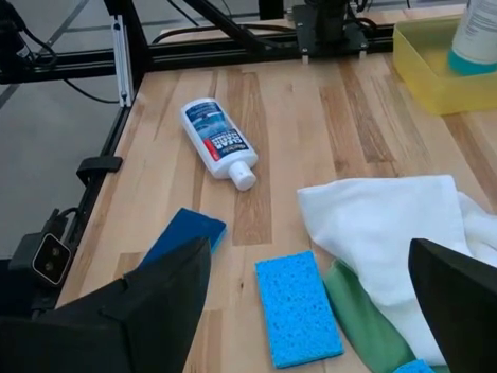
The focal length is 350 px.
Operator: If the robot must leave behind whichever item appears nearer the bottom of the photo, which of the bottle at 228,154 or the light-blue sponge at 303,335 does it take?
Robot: The bottle.
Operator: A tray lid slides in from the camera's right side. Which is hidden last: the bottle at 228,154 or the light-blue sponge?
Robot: The bottle.
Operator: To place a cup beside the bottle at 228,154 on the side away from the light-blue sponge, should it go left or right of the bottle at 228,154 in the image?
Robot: Left.
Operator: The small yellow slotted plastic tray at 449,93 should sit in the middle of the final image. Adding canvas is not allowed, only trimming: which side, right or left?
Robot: Left.
